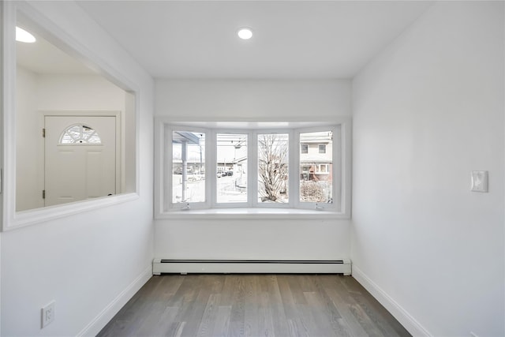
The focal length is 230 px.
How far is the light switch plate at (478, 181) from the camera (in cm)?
128.2
